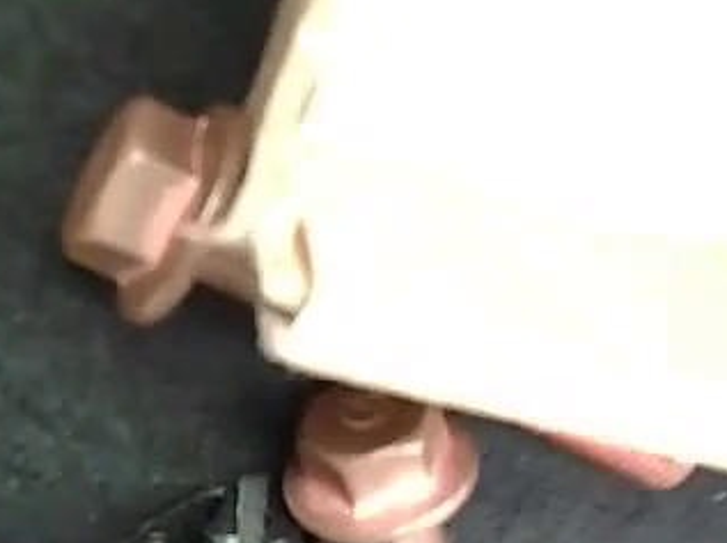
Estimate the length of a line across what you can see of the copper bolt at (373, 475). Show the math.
Actual size ≈ 1.9 cm
Opposite edges: (295, 454), (463, 500)
Apparent size = √((463 - 295)² + (500 - 454)²) = 174 px
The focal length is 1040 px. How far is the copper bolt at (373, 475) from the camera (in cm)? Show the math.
Distance = focal length × actual size / apparent size = 1040 × 1.9 / 174 = 11.4 cm
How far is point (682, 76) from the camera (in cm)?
11.0
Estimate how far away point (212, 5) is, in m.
0.105
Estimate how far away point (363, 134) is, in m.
0.109
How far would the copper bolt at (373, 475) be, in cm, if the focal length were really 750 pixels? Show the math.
Distance = focal length × actual size / apparent size = 750 × 1.9 / 174 = 8.2 cm
